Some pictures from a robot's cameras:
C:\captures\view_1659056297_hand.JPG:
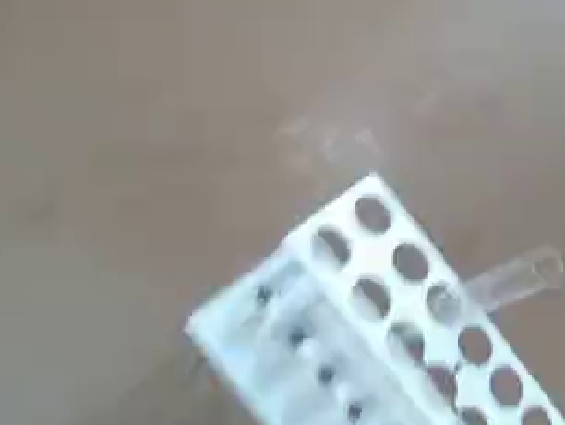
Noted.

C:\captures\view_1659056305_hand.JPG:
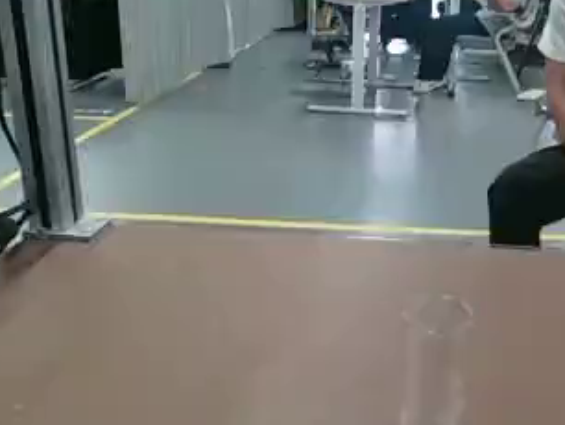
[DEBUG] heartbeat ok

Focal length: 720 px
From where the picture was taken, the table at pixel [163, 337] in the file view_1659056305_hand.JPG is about 52.4 cm away.
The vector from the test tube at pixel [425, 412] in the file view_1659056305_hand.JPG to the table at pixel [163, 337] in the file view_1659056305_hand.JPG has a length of 36.6 cm.
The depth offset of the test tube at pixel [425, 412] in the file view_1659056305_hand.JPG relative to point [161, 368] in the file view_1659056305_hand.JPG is -30.5 cm.
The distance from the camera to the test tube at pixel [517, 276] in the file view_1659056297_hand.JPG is 30.6 cm.
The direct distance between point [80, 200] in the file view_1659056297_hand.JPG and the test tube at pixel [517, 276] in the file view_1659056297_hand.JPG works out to 24.5 cm.
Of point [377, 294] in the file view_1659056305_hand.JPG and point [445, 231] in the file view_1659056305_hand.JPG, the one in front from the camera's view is point [377, 294] in the file view_1659056305_hand.JPG.
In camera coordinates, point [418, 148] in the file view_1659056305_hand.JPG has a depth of 383.1 cm.
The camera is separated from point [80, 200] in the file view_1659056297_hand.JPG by 41.8 cm.
